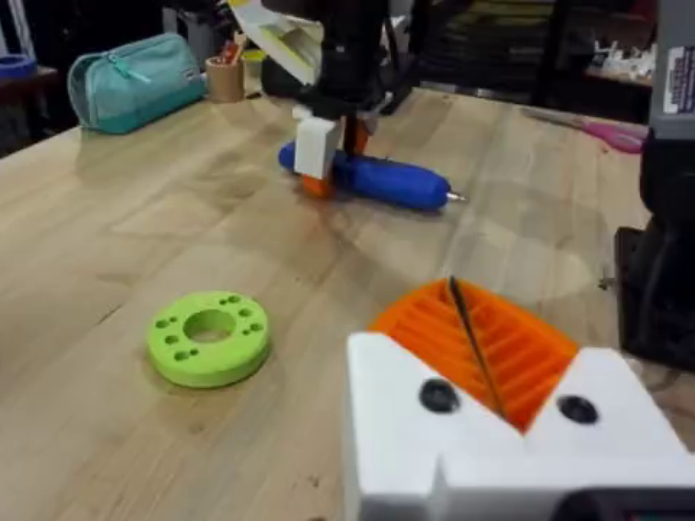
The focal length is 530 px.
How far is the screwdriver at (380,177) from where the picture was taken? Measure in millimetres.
586 mm or so.
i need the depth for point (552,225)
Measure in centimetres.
About 59 cm.
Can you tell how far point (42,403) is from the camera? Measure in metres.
0.34 m or so.
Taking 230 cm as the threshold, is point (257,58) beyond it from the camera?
nope
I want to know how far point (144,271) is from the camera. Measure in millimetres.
Close to 469 mm.
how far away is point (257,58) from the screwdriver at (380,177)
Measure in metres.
The distance is about 0.56 m.
